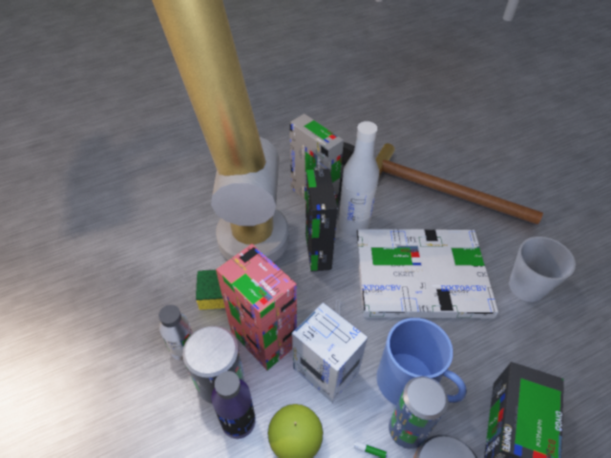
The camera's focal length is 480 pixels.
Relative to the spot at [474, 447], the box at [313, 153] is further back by one hundred seventy-three millimetres.
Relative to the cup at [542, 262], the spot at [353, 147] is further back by one hundred sixty-five millimetres.
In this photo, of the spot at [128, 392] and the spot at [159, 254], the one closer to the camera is the spot at [128, 392].
